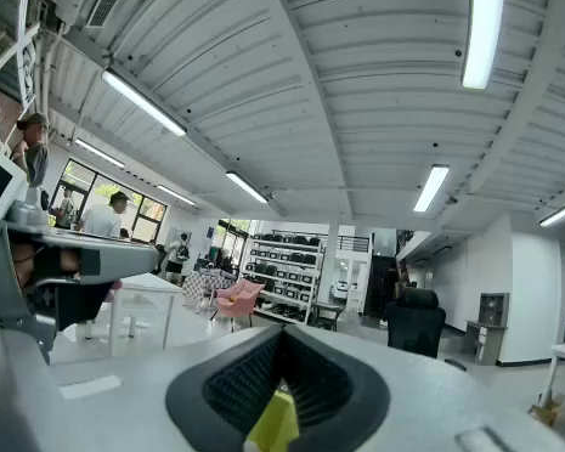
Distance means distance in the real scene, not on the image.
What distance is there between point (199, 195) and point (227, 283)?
8.124 ft

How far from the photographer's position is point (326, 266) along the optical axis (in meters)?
3.94

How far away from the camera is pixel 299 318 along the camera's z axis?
11.409ft

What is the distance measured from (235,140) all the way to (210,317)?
296.1 cm

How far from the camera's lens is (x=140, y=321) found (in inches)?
74.86

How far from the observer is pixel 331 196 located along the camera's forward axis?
141.19 inches

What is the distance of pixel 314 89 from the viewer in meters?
1.39

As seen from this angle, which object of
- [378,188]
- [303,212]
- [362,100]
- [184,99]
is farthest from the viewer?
[303,212]

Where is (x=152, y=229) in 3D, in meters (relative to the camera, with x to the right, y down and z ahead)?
(-4.116, 0.055, 5.149)

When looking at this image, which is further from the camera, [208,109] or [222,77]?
[208,109]

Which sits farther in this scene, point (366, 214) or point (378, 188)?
point (366, 214)

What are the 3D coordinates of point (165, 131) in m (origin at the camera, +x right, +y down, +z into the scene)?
(-1.863, -1.527, 2.514)

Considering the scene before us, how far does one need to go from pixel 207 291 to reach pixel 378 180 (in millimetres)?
3733

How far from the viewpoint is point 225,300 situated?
2865 mm

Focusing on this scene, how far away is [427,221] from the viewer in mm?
3442

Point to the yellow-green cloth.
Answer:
[275, 433]

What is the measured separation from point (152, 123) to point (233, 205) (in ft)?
10.63

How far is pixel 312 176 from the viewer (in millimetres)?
3095
